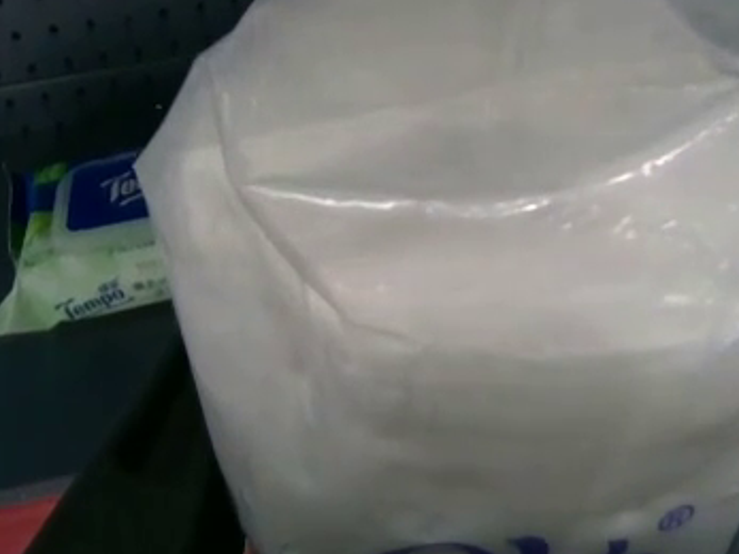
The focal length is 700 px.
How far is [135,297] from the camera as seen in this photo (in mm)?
409

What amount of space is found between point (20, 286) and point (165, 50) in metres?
0.217

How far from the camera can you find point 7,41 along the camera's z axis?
0.498 metres

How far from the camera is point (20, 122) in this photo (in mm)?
546

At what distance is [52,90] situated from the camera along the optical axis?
53.2cm

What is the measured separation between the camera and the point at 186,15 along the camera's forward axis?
0.507m

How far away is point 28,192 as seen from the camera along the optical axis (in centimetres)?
45.7

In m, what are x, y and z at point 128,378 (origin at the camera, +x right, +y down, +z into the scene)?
(-0.133, 0.057, 0.396)

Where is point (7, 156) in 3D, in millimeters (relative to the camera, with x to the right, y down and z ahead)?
(-270, -90, 539)

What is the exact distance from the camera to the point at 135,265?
0.397 m

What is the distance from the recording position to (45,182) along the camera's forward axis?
0.449 m

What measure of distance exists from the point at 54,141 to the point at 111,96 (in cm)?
5.6

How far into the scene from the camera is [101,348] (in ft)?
1.350

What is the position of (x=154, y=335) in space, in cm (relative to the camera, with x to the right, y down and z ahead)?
(-12.4, 3.4, 41.3)
